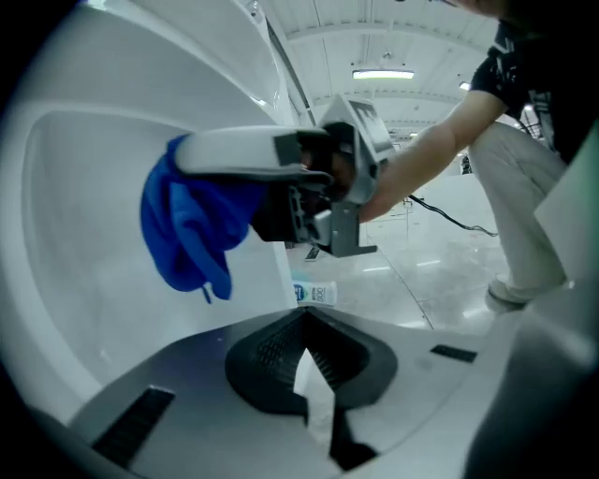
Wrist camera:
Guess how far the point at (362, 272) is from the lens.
505 mm
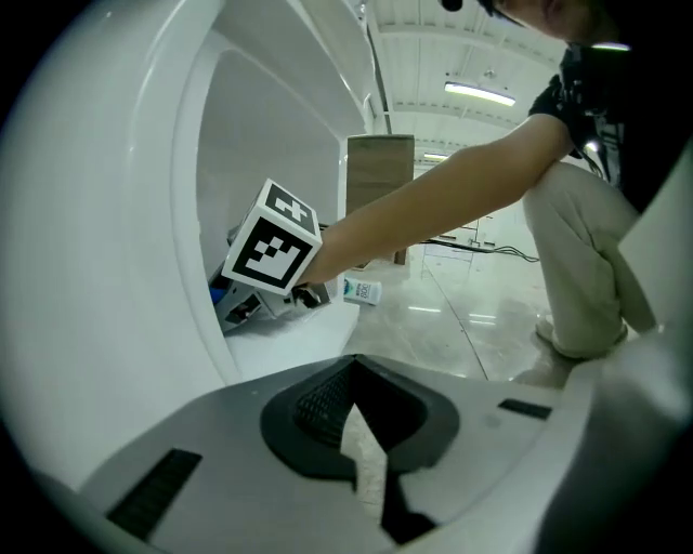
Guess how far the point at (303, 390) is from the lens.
63 mm
